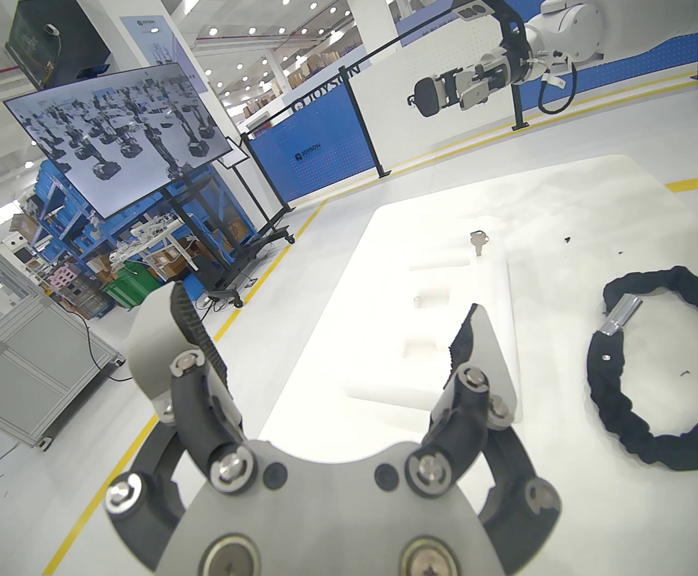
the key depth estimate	1.4 ft
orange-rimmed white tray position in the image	orange-rimmed white tray not visible
